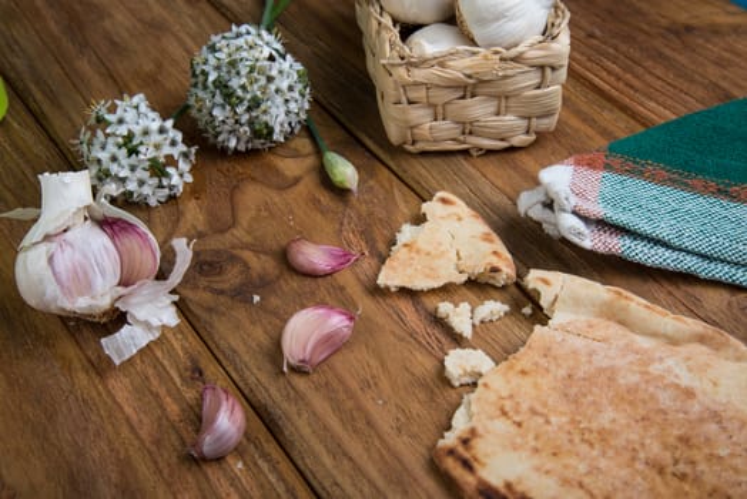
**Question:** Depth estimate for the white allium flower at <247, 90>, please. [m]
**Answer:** Looks like 0.598 m.

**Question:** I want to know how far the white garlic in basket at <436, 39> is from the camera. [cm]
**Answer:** Roughly 60.4 cm from the viewpoint.

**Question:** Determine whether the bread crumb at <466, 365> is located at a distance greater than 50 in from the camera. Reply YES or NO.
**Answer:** NO

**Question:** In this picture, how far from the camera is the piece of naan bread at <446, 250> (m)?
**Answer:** Roughly 0.568 m from the viewpoint.

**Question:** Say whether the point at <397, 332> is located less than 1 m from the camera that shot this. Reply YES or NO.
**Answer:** YES

